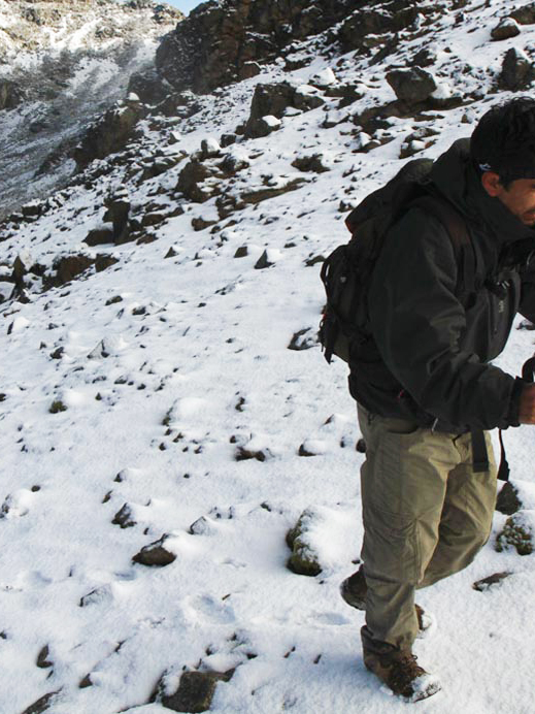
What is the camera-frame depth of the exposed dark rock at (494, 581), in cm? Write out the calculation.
Edges: (473, 589), (512, 572)
Physical span across the line of sight ~ 21.8 cm
Span in pixels = sqrt((512 - 473)**2 + (589 - 572)**2) = 43 px
Focal length ~ 600 px
Distance = focal length * physical span / span in pixels = 600 * 21.8 / 43 = 304.2 cm
